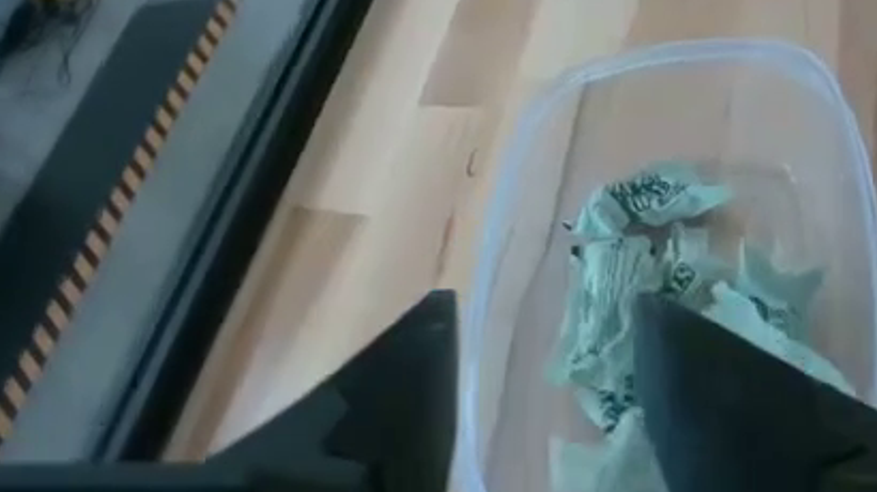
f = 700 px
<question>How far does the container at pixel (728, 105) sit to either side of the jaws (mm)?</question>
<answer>right: 73</answer>
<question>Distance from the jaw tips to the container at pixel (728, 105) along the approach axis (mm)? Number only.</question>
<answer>139</answer>
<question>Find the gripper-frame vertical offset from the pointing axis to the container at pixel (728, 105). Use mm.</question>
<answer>up: 5</answer>
